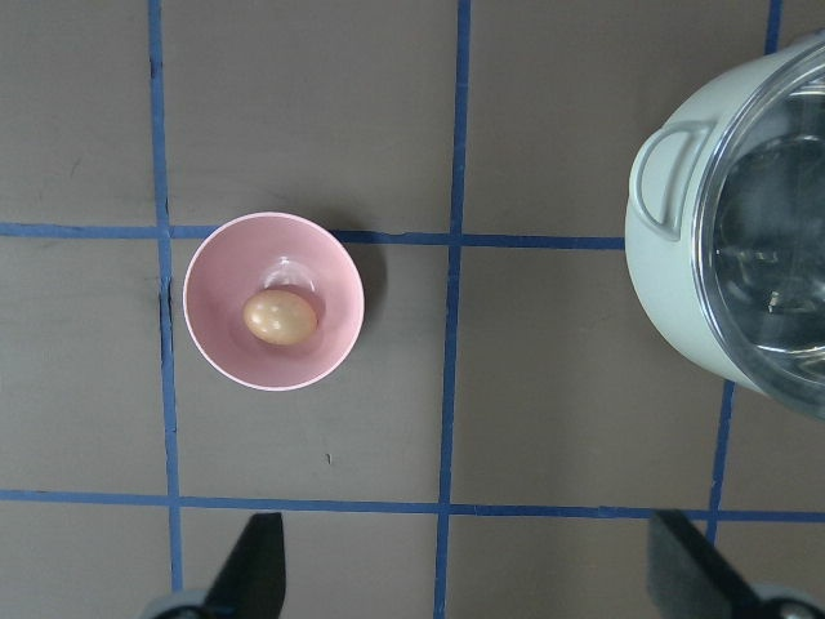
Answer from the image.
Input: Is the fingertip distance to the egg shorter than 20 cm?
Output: No.
